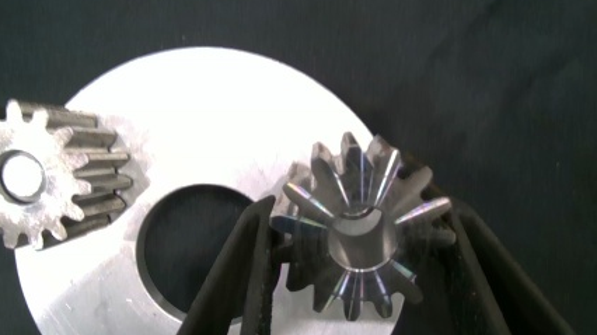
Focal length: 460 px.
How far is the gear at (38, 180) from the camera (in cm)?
13.0
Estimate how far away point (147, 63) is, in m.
0.147
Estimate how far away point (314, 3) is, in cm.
14.7
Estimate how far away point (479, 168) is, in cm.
15.3
